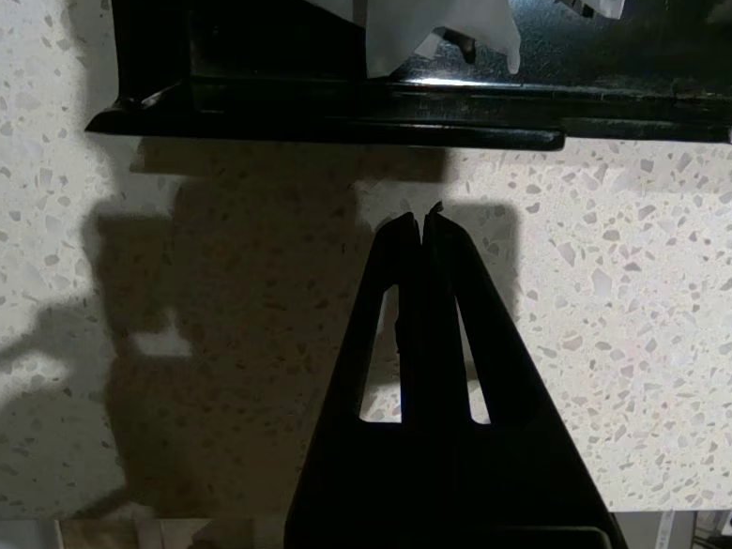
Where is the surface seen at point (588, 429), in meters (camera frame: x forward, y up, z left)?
(0.191, -0.049, -0.070)

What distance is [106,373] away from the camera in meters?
0.177

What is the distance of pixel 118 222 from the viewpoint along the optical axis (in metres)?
0.161

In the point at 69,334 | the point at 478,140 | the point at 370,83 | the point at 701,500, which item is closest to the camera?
the point at 478,140

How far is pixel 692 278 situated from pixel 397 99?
103 millimetres

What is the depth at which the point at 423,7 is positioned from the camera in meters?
0.117

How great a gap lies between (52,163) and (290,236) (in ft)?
0.207

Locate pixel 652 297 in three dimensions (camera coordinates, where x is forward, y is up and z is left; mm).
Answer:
(176, -7, -84)

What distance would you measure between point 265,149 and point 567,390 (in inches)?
4.50

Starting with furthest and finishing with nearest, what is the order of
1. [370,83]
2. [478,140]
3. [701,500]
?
1. [701,500]
2. [370,83]
3. [478,140]

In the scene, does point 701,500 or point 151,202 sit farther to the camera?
point 701,500

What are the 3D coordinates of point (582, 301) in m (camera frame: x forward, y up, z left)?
(0.176, -0.008, -0.063)

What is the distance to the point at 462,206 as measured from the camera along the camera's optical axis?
0.164m

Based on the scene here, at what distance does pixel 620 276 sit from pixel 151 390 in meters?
0.140

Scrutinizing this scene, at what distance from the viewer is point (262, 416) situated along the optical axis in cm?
18.4

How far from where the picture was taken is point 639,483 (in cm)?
19.9

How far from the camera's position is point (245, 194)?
0.160 meters

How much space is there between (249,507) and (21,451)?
71 mm

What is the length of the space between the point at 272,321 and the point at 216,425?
0.039m

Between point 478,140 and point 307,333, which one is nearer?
point 478,140

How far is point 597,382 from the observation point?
185 mm

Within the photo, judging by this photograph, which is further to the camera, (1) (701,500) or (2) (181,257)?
(1) (701,500)

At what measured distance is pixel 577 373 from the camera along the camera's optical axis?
0.184 m
